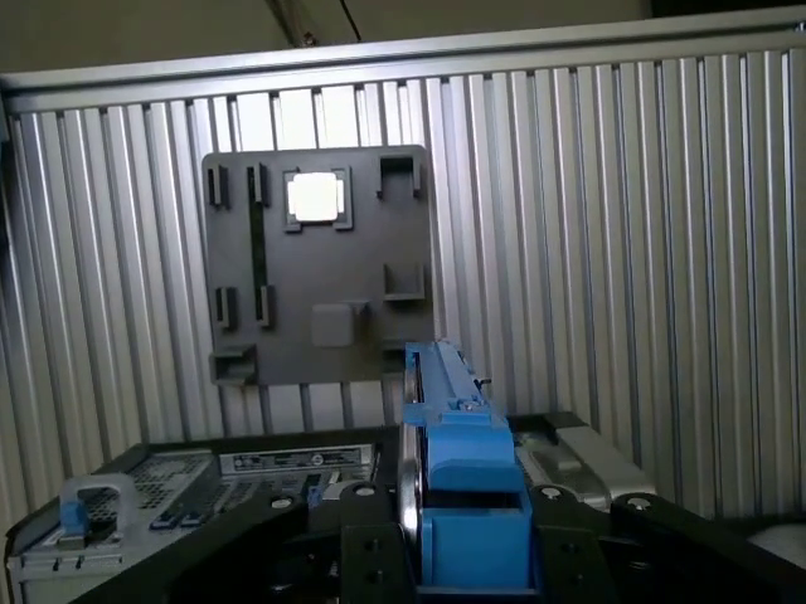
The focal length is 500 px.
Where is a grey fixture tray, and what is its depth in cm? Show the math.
Position in the image: (316, 269)
Edges: (312, 150), (320, 383)
Span in pixels = √((320 − 312)² + (383 − 150)²) = 233 px
Physical span ≈ 21.3 cm
Distance = focal length × physical span ÷ span in pixels = 500 × 21.3 ÷ 233 = 45.7 cm
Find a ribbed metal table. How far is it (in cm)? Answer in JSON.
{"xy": [630, 252], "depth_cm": 46.7}
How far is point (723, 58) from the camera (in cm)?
46.2
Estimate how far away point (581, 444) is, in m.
0.38
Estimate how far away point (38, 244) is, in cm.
46.0
